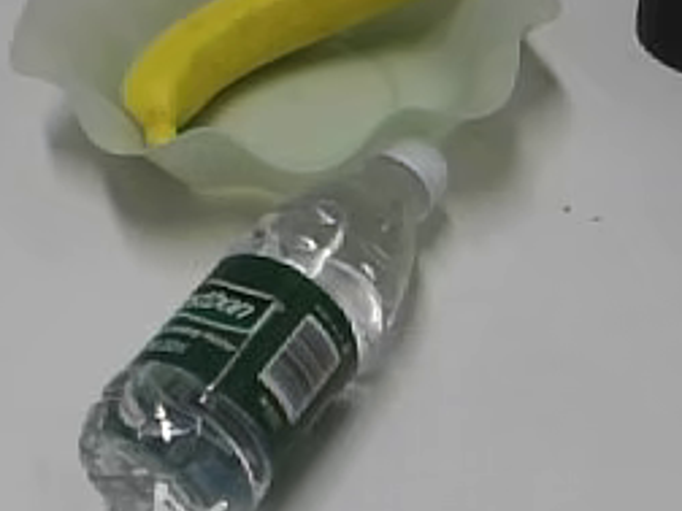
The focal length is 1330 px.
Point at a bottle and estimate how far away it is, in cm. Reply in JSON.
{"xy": [188, 433], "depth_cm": 37.9}
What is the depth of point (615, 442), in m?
0.441
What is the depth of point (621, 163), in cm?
53.7
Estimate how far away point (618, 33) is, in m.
0.597
